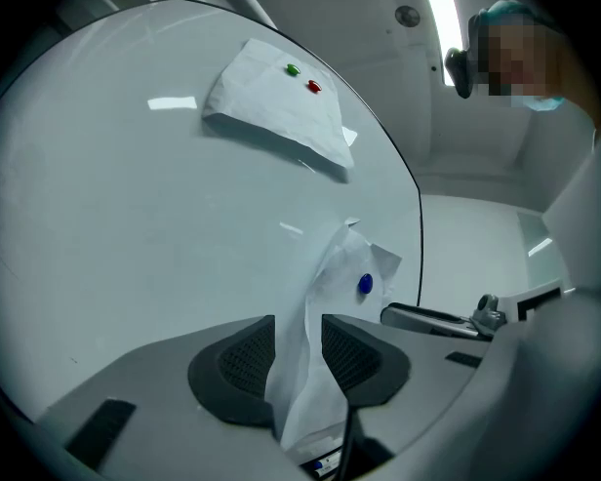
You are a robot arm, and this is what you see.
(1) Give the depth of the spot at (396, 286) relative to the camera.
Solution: 27.4 centimetres
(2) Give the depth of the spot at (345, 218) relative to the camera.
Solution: 19.6 centimetres
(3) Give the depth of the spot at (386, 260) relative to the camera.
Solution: 23.7 centimetres
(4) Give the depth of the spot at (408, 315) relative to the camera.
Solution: 11.5 centimetres
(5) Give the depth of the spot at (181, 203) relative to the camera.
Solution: 9.1 centimetres
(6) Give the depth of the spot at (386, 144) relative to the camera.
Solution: 37.6 centimetres
